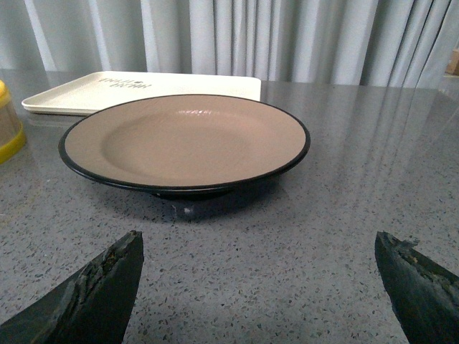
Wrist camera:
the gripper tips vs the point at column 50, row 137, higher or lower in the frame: Lower
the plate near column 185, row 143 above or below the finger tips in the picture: Above
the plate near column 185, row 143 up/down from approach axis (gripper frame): Down: 57 millimetres
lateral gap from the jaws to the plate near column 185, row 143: Left: 57 millimetres
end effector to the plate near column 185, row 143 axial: 212 millimetres
